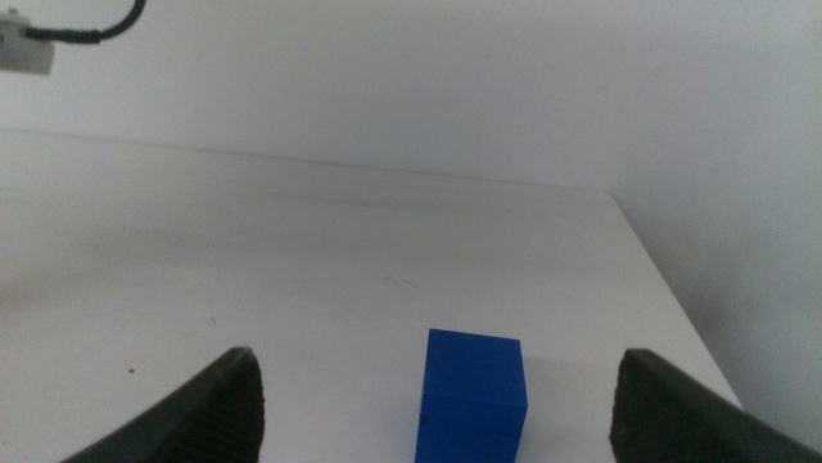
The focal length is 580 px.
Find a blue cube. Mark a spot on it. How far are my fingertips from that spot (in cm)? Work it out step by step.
Where the fingertips would meet: at (438, 391), depth: about 11.9 cm
Blue cube: at (475, 398), depth: about 26.2 cm
Ahead = object depth - fingertip depth = 26.2 - 11.9 = 14.3 cm
Right of the fingertips: about 2.6 cm
Down from the fingertips: about 4.2 cm
Total distance = sqrt(ahead^2 + right^2 + down^2) = sqrt(14.3^2 + 2.6^2 + 4.2^2) = 15.1 cm
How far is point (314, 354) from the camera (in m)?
0.357
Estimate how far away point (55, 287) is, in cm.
39.9
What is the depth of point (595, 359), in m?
0.375
